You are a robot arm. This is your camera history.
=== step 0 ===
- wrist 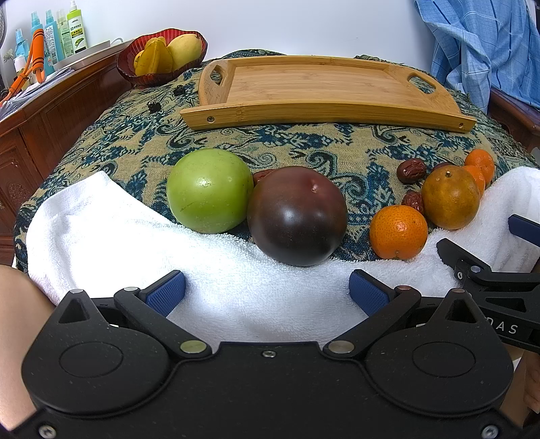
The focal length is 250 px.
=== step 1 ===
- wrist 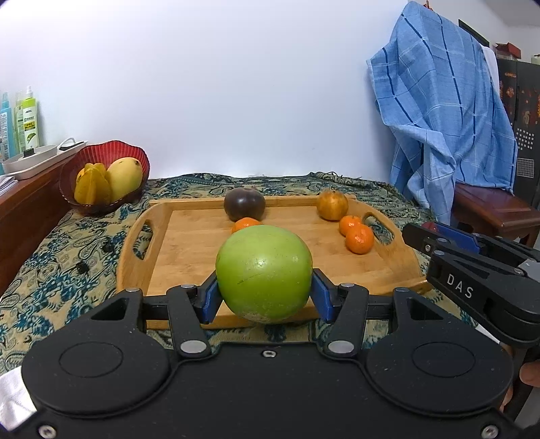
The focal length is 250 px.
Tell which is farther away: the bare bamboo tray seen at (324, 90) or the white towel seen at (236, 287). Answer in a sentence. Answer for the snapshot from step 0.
Comparing the white towel seen at (236, 287) and the bare bamboo tray seen at (324, 90), the more distant object is the bare bamboo tray.

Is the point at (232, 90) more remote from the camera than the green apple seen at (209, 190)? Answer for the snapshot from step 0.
Yes

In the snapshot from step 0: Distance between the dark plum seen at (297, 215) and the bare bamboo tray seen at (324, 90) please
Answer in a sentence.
The distance separating the dark plum seen at (297, 215) and the bare bamboo tray seen at (324, 90) is roughly 25.5 cm.

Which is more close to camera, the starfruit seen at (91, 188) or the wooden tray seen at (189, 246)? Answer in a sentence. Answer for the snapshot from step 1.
Of the starfruit seen at (91, 188) and the wooden tray seen at (189, 246), the shallower in depth is the wooden tray.

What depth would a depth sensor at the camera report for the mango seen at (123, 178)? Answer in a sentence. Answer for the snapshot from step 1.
The mango seen at (123, 178) has a depth from the camera of 43.0 cm.

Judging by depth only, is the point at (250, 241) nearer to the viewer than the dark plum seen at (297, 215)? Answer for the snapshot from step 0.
No

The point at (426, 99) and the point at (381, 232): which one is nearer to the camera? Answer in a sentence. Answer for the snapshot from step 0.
Between the point at (426, 99) and the point at (381, 232), the lens is nearest to the point at (381, 232).

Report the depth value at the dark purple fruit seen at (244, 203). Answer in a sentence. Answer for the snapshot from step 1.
The dark purple fruit seen at (244, 203) appears at a camera distance of 37.5 cm.

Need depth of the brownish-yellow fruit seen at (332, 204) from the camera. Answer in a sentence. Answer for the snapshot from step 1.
From where the picture was taken, the brownish-yellow fruit seen at (332, 204) is about 39.0 cm away.

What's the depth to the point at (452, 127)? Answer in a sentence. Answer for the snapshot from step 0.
Seen from the camera, the point at (452, 127) lies at a depth of 25.6 cm.

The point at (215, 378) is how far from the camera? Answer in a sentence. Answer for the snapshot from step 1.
The distance from the camera to the point at (215, 378) is 4.9 cm.

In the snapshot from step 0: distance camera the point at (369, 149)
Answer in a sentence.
The depth of the point at (369, 149) is 23.1 cm.

